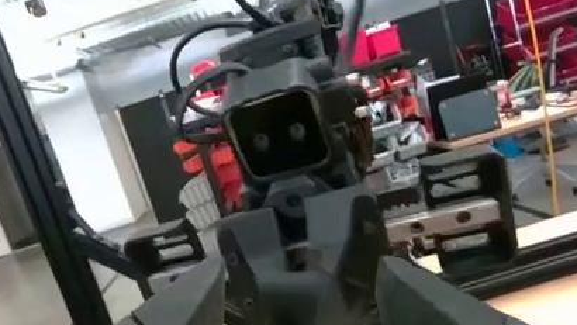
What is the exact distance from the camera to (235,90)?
0.23 m

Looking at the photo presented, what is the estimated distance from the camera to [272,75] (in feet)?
0.73

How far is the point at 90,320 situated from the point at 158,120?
3.68 meters

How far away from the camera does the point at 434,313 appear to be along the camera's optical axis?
0.256ft

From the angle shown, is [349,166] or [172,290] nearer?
[172,290]

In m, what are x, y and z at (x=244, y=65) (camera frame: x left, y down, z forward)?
(0.025, -0.054, 0.260)

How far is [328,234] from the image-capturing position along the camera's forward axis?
0.19 metres

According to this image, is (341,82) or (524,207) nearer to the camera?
(341,82)

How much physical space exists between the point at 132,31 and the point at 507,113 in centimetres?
384.0

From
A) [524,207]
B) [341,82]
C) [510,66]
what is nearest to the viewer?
[341,82]

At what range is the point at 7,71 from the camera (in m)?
0.50

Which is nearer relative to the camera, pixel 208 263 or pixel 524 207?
pixel 208 263

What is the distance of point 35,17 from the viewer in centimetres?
423.3

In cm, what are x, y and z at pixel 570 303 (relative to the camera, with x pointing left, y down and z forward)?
(-31.4, 15.8, 51.9)

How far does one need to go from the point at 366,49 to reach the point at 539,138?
2.30 meters

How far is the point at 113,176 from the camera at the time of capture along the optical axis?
4786 millimetres

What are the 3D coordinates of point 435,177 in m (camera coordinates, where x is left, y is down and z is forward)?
(-0.064, 0.007, 0.206)

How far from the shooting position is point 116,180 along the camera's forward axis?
4791mm

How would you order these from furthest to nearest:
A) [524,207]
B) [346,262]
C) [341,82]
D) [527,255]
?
[524,207]
[527,255]
[341,82]
[346,262]

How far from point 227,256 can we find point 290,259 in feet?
0.11

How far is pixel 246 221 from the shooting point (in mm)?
204

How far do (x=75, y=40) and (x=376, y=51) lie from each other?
146.96 inches

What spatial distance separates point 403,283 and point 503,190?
13.2 centimetres
